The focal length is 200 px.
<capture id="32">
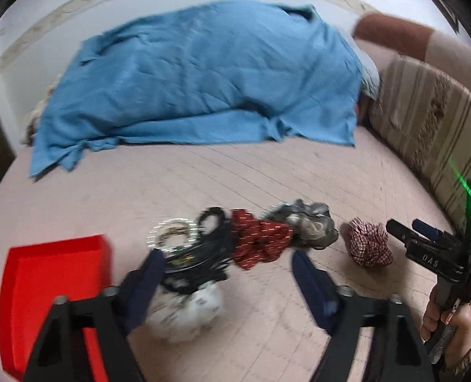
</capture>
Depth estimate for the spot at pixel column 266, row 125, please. About 46.4 centimeters
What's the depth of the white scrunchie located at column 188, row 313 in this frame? About 16.5 centimeters
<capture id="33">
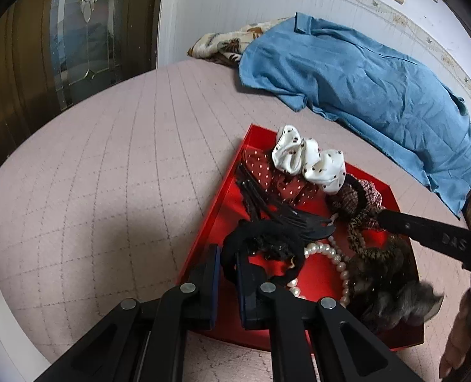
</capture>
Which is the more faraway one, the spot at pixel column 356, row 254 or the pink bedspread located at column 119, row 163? The pink bedspread located at column 119, row 163
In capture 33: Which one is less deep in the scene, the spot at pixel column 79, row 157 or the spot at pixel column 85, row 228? The spot at pixel column 85, row 228
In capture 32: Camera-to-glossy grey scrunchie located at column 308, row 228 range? About 20.8 centimeters
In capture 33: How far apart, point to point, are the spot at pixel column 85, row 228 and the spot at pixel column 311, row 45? About 74.2 centimeters
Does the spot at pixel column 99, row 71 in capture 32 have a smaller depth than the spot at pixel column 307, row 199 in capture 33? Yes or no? No
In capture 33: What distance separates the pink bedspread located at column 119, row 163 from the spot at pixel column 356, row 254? About 26.6 centimeters
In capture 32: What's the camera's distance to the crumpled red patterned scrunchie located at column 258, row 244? About 21.4 centimeters
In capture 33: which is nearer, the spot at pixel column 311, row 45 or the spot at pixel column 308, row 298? The spot at pixel column 308, row 298
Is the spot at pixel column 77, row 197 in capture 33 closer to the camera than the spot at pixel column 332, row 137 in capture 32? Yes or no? Yes
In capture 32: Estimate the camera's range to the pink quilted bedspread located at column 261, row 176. About 35.0 centimeters
